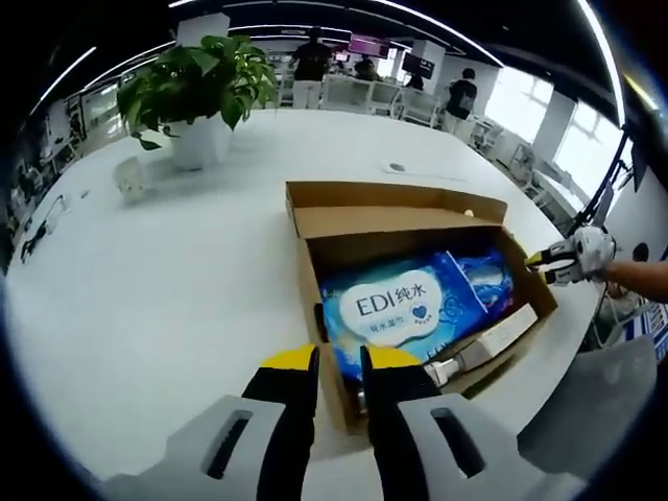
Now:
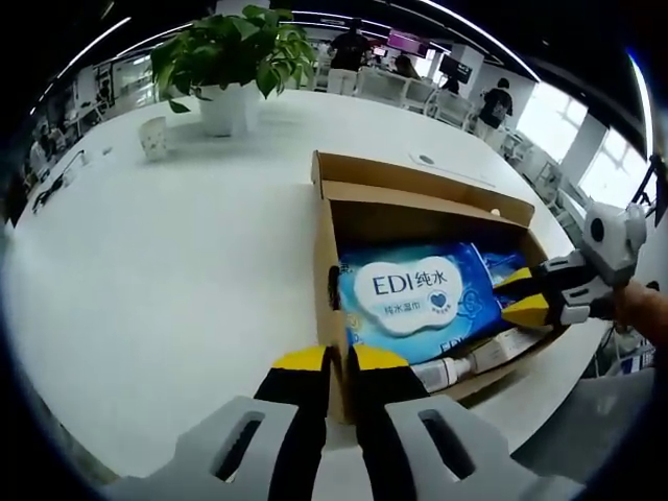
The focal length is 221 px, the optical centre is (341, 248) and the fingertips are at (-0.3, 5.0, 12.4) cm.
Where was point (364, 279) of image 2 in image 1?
[348, 302]
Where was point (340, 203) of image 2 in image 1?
[316, 239]
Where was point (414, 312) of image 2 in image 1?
[398, 326]
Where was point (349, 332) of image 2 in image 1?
[339, 352]
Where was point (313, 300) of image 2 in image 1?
[302, 317]
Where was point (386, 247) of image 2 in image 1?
[365, 269]
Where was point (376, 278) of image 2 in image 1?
[359, 300]
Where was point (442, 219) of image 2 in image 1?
[415, 235]
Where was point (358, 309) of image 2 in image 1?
[346, 330]
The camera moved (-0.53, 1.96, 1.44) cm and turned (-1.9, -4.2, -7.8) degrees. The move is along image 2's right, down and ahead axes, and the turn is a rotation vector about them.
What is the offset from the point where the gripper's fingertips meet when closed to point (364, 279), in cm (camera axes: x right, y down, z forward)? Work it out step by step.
Match in image 1: (348, 302)
Lens distortion: too large to triangulate
Estimated depth ≈ 19.7 cm
Right of the camera = (x - centre x) · depth / focal length = (364 - 341) · 19.7 / 221 = 2.1 cm
Down from the camera = (y - centre y) · depth / focal length = (279 - 248) · 19.7 / 221 = 2.8 cm
From the fingertips = (right, down, depth) - fingertips = (2.1, 2.8, 19.7) - (-0.3, 5.0, 12.4) = (2.4, -2.2, 7.3) cm
Between the fingers? no
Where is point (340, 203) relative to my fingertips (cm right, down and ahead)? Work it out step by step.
Match in image 1: (316, 239)
Lens distortion: small
Corrected for the turn = (316, 239) rotated by (1.9, 4.2, 7.8) degrees = (334, 230)
Shift in y = 230 - 203 = 27 px
Pixels from centre = 230 - 248 = -18 px
Depth = (focal length · move down - pixels from centre · move ahead) / shift = (221 · 1.96 - (-18) · 1.44) / 27 = (433.16 - (-25.92)) / 27 = 459.08 / 27 = 17.0 cm
Right of the camera = (x - centre x) · depth / focal length = (340 - 341) · 17.0 / 221 = -0.1 cm
Down from the camera = (y - centre y) · depth / focal length = (203 - 248) · 17.0 / 221 = -3.5 cm
From the fingertips = (right, down, depth) - fingertips = (-0.1, -3.5, 17.0) - (-0.3, 5.0, 12.4) = (0.2, -8.5, 4.6) cm
Between the fingers? no
